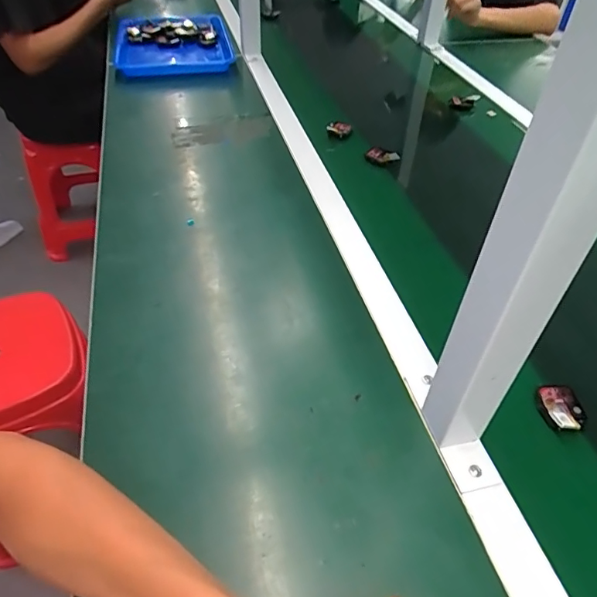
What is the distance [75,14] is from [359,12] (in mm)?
964

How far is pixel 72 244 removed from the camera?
1537 mm

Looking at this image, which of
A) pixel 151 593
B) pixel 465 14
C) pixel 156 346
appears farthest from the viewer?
pixel 465 14

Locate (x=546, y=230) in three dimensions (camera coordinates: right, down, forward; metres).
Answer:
(0.130, -0.036, 0.252)

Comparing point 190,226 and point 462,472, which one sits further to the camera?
point 190,226

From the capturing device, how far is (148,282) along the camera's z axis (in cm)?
55.8

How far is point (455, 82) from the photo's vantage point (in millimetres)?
1227

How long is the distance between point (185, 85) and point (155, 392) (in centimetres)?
72.9

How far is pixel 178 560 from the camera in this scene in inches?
12.07

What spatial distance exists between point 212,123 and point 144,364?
515mm

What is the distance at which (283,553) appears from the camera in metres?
0.359

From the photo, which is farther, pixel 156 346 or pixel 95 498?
pixel 156 346

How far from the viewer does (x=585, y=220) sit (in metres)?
0.254

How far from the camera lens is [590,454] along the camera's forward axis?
16.77 inches

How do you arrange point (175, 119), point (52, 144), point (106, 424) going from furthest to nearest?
1. point (52, 144)
2. point (175, 119)
3. point (106, 424)

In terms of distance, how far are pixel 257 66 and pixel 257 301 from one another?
70.9 centimetres

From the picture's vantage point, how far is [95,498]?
1.085 ft

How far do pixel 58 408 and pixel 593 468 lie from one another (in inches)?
30.35

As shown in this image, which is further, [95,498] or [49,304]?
[49,304]

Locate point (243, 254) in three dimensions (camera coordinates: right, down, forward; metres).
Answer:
(-0.069, -0.056, 0.605)

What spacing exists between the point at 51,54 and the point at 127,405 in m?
1.062

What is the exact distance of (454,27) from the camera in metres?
1.123

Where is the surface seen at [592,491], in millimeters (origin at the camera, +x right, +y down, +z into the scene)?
(257, 168, 418)
